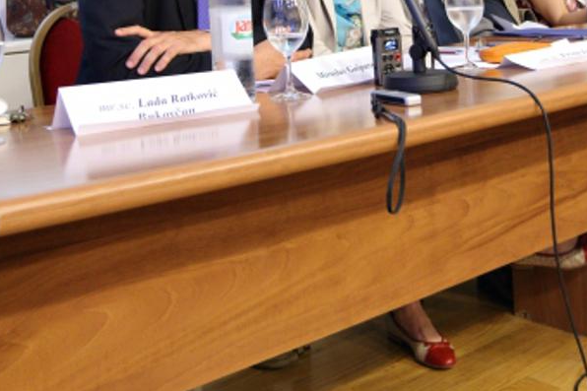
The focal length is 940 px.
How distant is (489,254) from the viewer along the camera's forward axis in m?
1.42

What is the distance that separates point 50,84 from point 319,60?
2.34 ft

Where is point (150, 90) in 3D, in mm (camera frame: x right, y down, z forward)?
(-176, -130, 1155)

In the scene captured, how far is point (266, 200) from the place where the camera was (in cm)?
113

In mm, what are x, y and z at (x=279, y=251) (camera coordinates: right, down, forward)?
(-17, 67, 1151)

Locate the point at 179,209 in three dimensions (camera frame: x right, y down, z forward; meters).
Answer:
(-0.12, 0.01, 1.05)

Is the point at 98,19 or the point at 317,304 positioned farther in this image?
the point at 98,19

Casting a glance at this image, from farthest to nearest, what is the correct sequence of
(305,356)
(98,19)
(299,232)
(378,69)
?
(305,356), (98,19), (378,69), (299,232)

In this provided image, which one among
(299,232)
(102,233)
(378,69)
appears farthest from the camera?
(378,69)

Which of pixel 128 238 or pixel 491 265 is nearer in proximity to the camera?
pixel 128 238

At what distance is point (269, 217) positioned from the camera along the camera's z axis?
3.73 ft

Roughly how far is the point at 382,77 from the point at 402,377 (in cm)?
68

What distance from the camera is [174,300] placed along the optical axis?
1057 millimetres

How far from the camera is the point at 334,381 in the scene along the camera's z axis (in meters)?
1.84

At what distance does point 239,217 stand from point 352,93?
341 millimetres

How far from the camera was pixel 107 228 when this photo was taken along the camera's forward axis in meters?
1.00

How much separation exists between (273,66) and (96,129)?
0.53 metres

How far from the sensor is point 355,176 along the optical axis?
122 centimetres

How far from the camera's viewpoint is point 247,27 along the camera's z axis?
1346 mm

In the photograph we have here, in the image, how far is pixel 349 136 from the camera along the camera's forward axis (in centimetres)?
100

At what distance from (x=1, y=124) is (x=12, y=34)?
146cm

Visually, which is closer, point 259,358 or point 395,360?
point 259,358

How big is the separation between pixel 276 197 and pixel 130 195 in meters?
0.33
